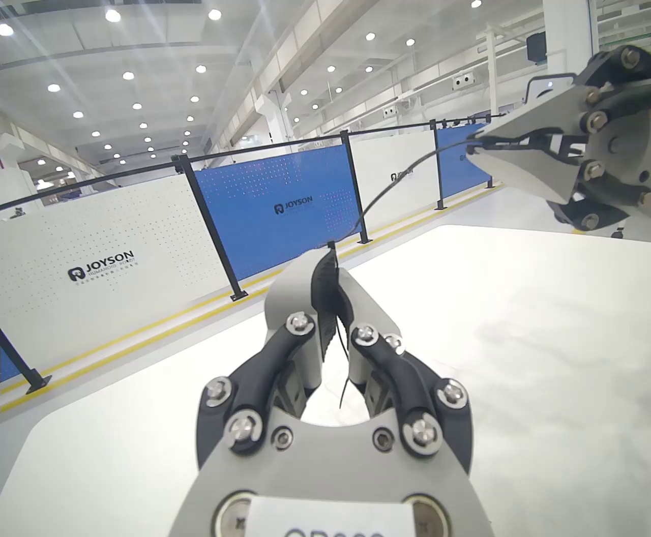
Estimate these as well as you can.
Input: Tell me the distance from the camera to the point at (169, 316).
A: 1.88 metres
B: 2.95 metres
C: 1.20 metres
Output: A
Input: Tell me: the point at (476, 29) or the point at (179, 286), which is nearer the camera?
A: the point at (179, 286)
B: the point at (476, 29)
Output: A
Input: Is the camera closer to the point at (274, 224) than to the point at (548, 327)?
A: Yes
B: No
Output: B
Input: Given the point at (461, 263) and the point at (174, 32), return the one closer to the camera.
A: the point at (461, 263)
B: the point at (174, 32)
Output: A
